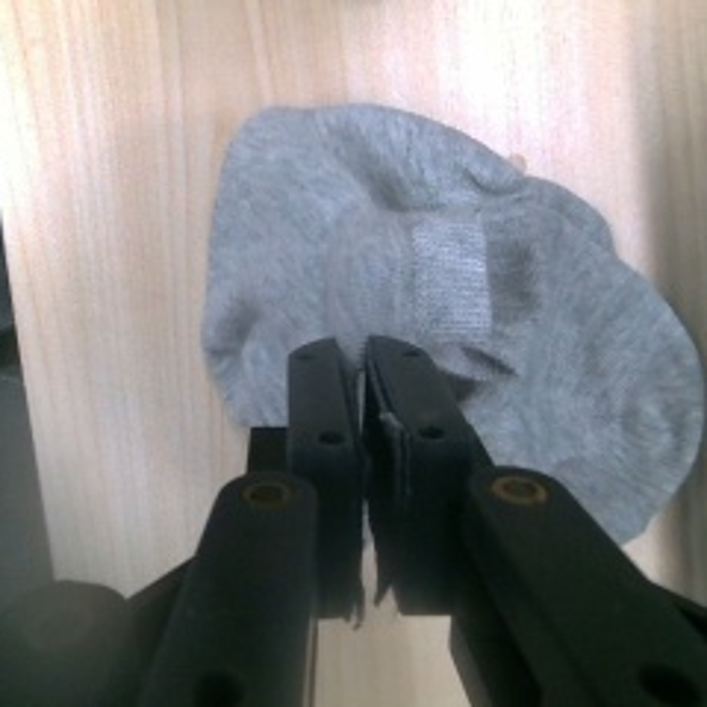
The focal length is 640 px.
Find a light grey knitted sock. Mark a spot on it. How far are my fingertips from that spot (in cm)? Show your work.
Where the fingertips would meet: at (347, 390), depth: about 11.2 cm
Light grey knitted sock: at (425, 210), depth: about 15.7 cm
Ahead = object depth - fingertip depth = 15.7 - 11.2 = 4.5 cm
Right of the fingertips: about 2.3 cm
Down from the fingertips: about -4.1 cm
Total distance = sqrt(ahead^2 + right^2 + down^2) = sqrt(4.5^2 + 2.3^2 + (-4.1)^2) = 6.5 cm
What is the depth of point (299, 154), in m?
0.164
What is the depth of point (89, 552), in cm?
19.9
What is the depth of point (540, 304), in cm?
15.5
